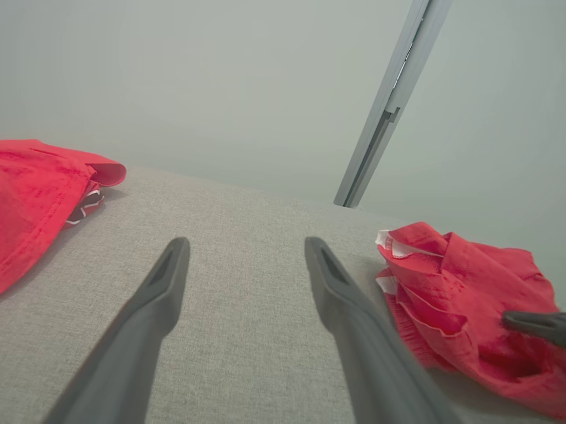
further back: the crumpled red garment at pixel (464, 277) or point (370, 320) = crumpled red garment at pixel (464, 277)
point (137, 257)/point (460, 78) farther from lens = point (460, 78)
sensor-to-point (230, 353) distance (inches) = 7.8
